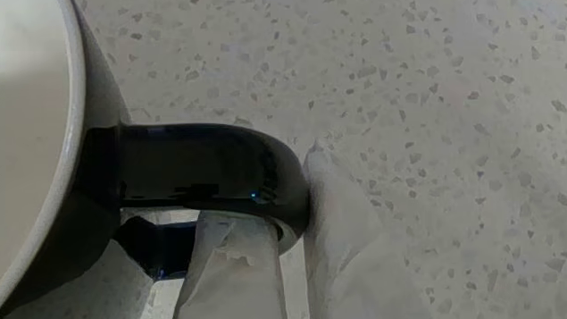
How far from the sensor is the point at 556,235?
184 mm

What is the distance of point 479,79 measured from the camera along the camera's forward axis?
0.670 ft

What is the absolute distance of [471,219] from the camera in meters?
0.18

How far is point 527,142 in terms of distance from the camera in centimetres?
19.6

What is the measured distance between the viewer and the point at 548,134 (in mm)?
197

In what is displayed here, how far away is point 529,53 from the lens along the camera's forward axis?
0.686 feet

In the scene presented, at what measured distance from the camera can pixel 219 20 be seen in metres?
0.21

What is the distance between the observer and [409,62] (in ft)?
0.67

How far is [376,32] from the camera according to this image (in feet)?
0.68
